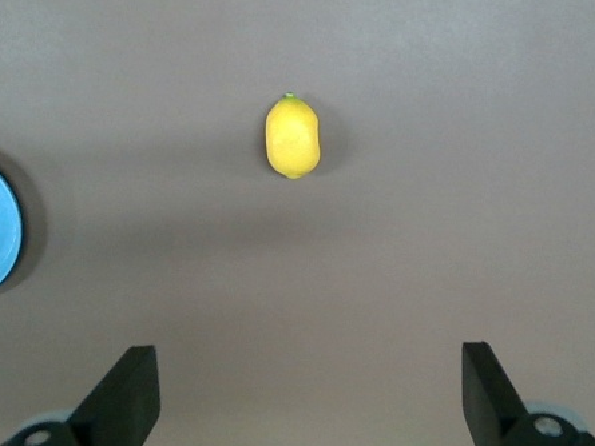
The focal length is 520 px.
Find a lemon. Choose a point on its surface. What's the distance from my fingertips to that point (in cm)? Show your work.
Where the fingertips would meet: pixel (311, 350), depth: about 16.4 cm
Lemon: pixel (293, 120), depth: about 54.3 cm
Ahead = object depth - fingertip depth = 54.3 - 16.4 = 37.9 cm
Right of the fingertips: about -4.4 cm
Down from the fingertips: about -10.3 cm
Straight-line distance = sqrt(ahead^2 + right^2 + down^2) = sqrt(37.9^2 + (-4.4)^2 + (-10.3)^2) = 39.5 cm
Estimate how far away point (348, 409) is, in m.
0.667
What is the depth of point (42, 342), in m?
0.651
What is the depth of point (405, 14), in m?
0.576
